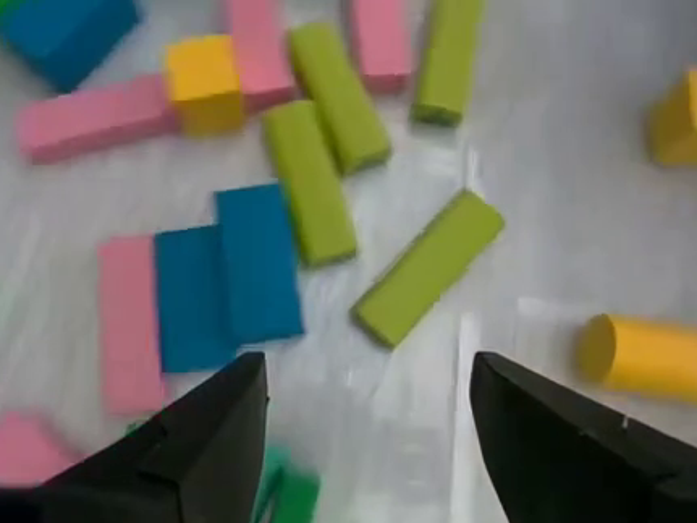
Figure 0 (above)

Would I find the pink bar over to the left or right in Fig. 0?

left

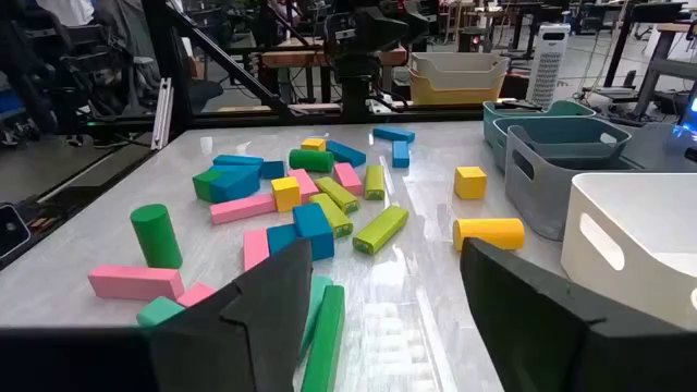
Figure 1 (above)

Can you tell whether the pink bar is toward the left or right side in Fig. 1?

left

